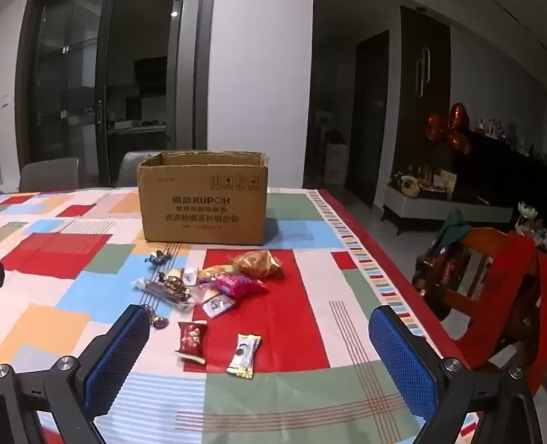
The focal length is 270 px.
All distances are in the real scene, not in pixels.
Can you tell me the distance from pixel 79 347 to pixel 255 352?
21.2 centimetres

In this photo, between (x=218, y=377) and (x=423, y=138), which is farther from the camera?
(x=423, y=138)

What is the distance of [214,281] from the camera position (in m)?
0.345

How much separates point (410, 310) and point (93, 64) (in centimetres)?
205.8

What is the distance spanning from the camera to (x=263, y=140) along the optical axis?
152.8cm

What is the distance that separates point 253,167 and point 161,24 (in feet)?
12.166

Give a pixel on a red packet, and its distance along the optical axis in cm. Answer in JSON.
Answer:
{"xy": [193, 340], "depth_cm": 25.6}

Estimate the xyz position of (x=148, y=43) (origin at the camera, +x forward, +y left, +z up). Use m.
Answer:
(2.759, 1.661, 2.453)

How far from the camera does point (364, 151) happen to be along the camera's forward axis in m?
3.154

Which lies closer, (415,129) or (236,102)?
(236,102)

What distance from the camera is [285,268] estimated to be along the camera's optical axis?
43.4 cm

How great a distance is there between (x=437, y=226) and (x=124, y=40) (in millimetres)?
4592

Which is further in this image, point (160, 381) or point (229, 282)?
point (229, 282)

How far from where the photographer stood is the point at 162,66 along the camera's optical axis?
3.004 m

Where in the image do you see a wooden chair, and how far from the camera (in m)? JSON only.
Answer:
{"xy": [485, 240], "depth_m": 0.484}

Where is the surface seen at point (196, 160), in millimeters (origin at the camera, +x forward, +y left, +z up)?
(561, 169, 135)

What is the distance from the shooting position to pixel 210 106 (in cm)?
141.4

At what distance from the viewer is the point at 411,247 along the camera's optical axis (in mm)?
2113

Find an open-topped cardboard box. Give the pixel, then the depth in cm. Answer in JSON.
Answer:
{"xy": [204, 202], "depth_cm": 45.2}

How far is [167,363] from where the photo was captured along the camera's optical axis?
24.0 centimetres
